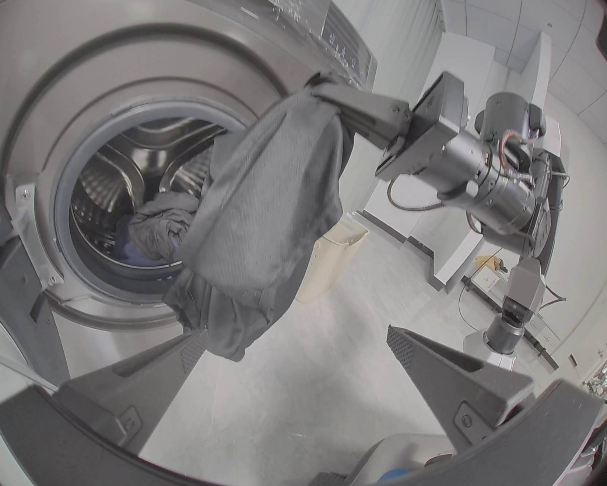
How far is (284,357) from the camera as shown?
610mm

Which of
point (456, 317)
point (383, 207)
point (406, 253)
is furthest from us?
point (383, 207)

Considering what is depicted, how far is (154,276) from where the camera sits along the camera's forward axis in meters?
0.306

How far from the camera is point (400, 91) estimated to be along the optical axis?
1412mm

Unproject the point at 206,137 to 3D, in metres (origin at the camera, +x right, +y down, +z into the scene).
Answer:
(-0.258, -0.283, 0.433)

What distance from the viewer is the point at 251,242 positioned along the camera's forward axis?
0.430 ft

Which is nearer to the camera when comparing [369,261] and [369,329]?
[369,329]

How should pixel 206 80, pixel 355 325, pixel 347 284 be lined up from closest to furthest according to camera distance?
pixel 206 80
pixel 355 325
pixel 347 284

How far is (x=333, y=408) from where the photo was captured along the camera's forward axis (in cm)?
50.7

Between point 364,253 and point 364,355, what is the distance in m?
0.995

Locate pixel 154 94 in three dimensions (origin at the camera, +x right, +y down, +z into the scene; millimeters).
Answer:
(-141, -141, 120)

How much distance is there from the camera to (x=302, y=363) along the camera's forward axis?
613mm

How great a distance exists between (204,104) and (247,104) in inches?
2.27

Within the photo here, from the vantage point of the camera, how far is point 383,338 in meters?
0.859

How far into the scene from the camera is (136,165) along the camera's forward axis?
0.326 metres

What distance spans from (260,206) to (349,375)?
0.760 metres

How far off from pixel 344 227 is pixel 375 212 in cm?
171.1

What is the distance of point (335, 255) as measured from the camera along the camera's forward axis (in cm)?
73.1

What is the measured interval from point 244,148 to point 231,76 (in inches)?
5.04

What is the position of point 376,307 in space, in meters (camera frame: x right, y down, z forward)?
(0.425, 0.375, 1.050)

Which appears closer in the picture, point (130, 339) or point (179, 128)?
point (130, 339)

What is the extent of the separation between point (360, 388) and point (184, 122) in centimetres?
100.1

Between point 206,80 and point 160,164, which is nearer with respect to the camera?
point 206,80
